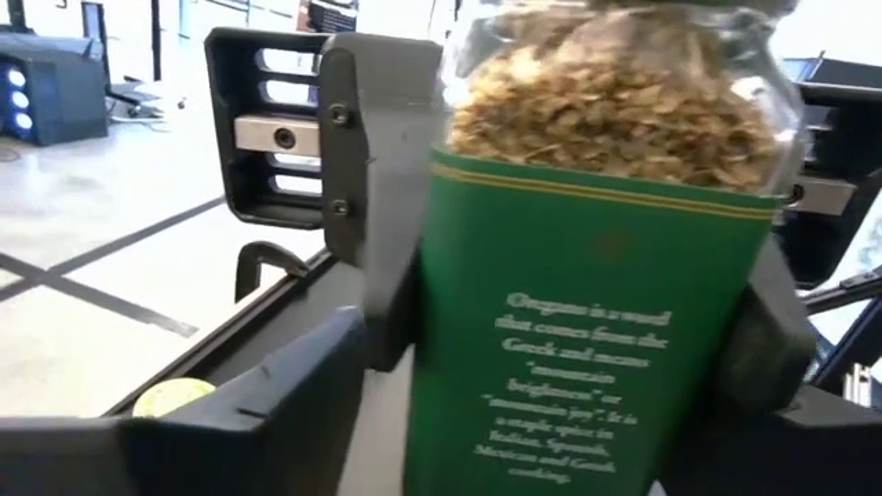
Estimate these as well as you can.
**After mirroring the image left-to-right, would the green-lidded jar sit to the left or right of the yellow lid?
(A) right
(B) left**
(B) left

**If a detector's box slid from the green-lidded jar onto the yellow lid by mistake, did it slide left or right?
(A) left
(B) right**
(A) left

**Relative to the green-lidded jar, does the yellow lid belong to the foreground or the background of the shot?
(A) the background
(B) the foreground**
(A) the background

